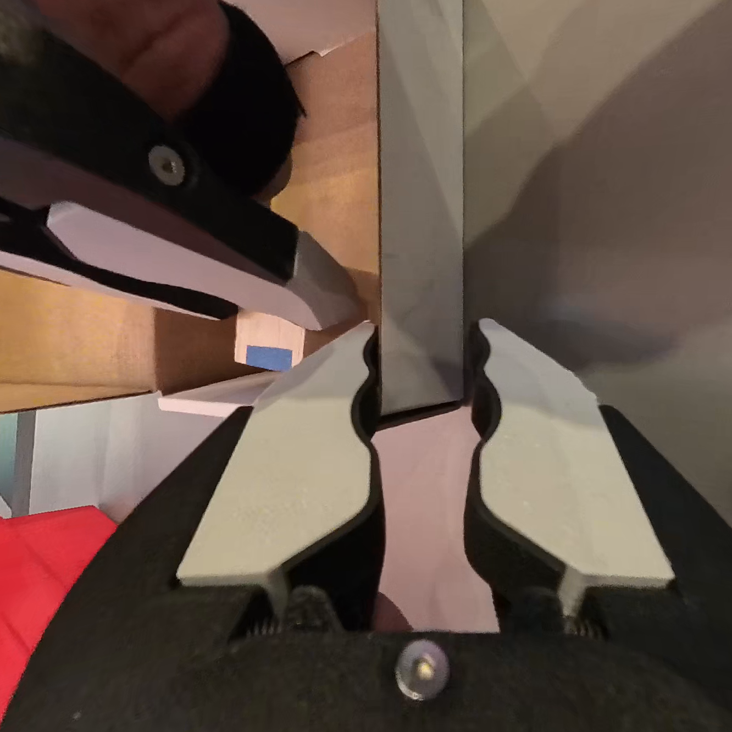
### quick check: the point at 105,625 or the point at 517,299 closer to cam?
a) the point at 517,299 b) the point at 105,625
b) the point at 105,625

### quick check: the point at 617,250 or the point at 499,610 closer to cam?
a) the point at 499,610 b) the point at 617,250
b) the point at 617,250

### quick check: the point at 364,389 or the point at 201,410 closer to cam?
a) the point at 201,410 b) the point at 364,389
b) the point at 364,389

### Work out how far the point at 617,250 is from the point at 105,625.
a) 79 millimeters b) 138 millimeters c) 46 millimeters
b) 138 millimeters

